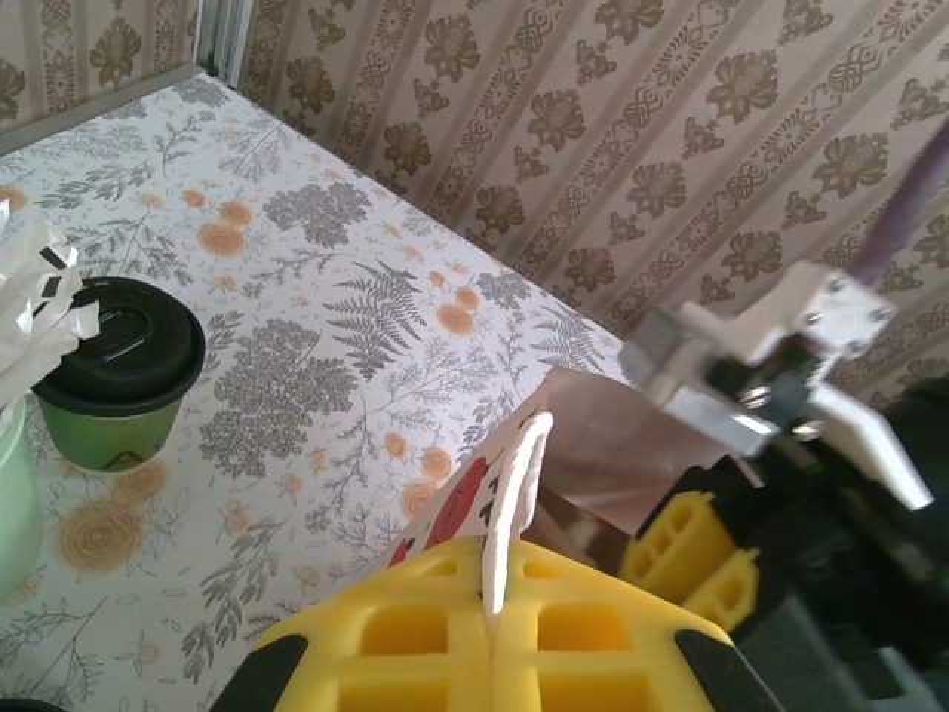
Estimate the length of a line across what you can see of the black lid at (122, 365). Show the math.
Real size ≈ 7.9 cm
Endpoints: (100, 416), (157, 288)
Apparent size = sqrt((157 - 100)^2 + (416 - 288)^2) = 140 px
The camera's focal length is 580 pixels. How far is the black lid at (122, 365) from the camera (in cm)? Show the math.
Depth = focal length * real size / apparent size = 580 * 7.9 / 140 = 32.7 cm
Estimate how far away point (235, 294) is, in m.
0.504
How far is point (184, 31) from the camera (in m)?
0.662
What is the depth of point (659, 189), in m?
0.667
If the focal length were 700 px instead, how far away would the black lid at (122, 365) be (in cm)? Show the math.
Depth = focal length * real size / apparent size = 700 * 7.9 / 140 = 39.5 cm
